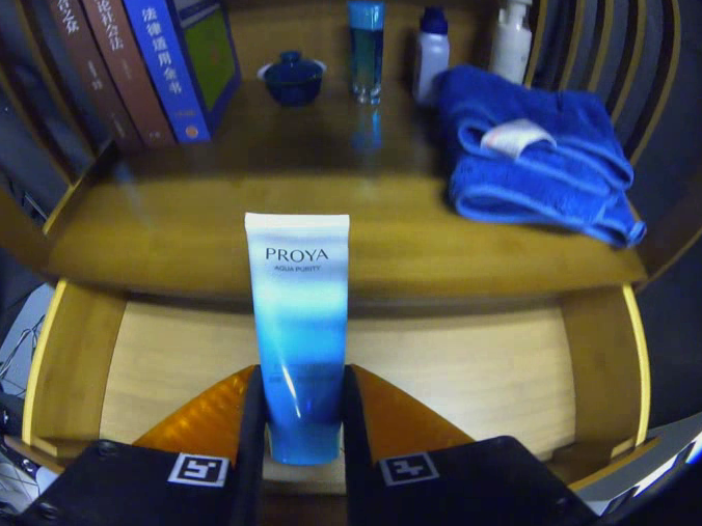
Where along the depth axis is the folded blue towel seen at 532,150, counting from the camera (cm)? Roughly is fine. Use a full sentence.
The folded blue towel seen at 532,150 sits 19 cm from the camera.
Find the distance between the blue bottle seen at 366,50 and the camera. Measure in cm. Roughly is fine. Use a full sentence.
The range from the camera to the blue bottle seen at 366,50 is 29 cm.
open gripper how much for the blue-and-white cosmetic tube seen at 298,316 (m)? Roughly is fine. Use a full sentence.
The blue-and-white cosmetic tube seen at 298,316 measures 0.04 m across.
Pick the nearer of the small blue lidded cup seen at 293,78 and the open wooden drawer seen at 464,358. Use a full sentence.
For the small blue lidded cup seen at 293,78 versus the open wooden drawer seen at 464,358, closer to the camera is the open wooden drawer.
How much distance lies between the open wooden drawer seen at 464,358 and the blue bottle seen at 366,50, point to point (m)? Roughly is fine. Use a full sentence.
The open wooden drawer seen at 464,358 and the blue bottle seen at 366,50 sit about 0.36 m from each other.
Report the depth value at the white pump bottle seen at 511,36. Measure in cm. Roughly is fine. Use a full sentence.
Seen from the camera, the white pump bottle seen at 511,36 lies at a depth of 24 cm.
